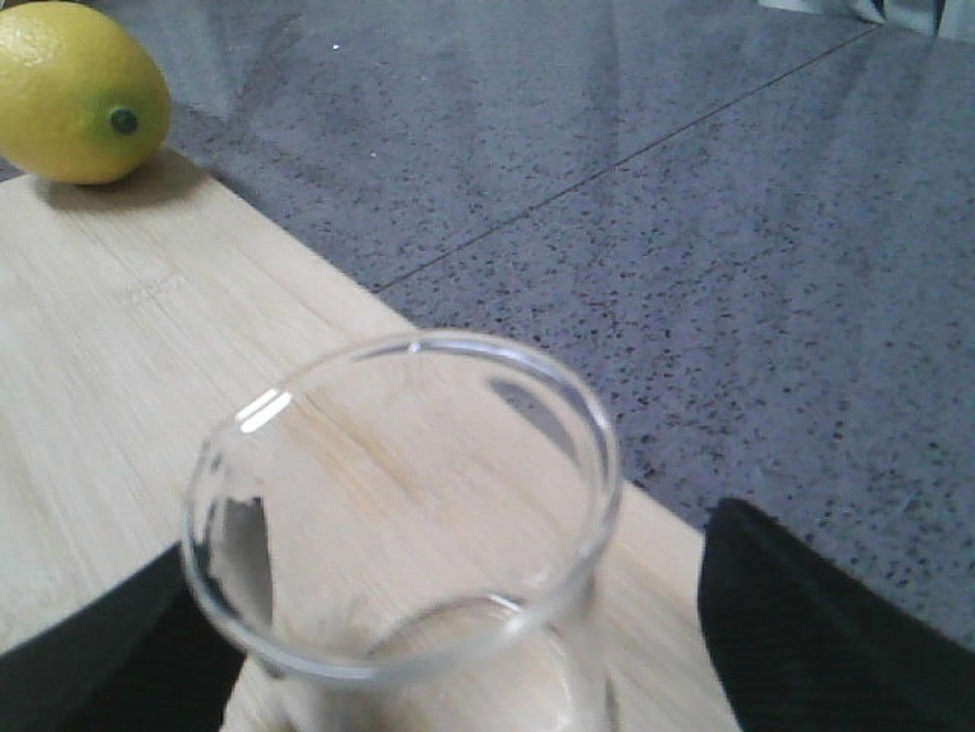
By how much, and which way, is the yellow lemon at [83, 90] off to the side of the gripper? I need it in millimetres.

136 to the left

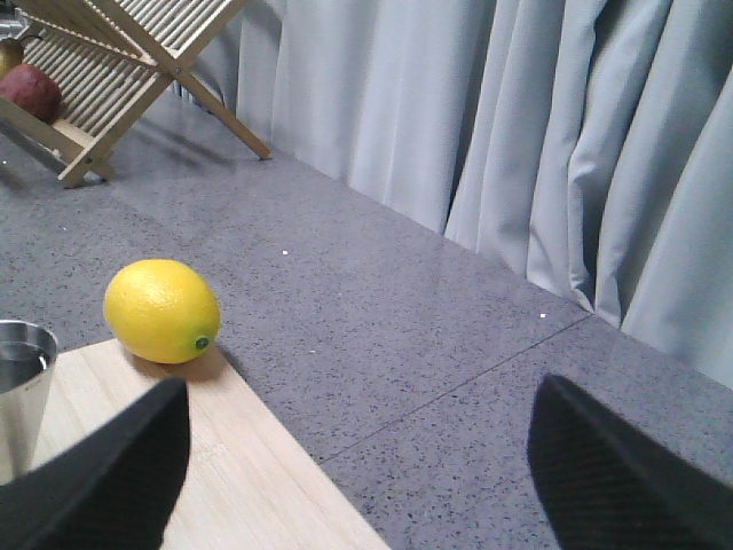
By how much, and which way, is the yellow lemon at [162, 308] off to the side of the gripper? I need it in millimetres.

127 to the left

